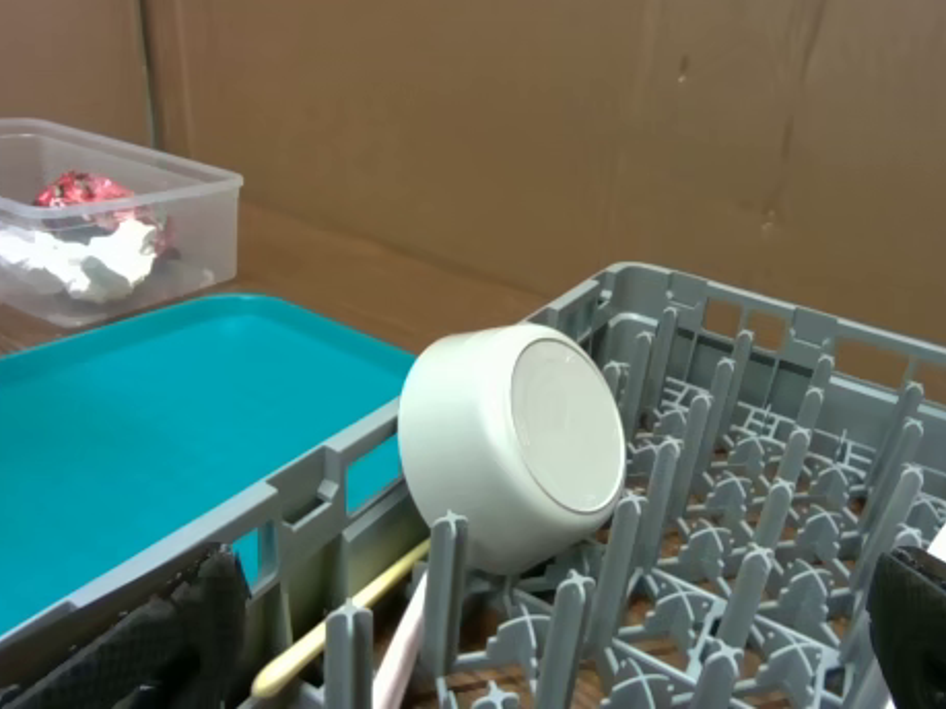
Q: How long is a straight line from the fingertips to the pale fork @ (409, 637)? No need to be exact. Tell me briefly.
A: 8 in.
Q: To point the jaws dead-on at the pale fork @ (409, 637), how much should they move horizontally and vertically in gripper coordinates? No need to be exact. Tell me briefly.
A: Go 2 in left and 6 in down.
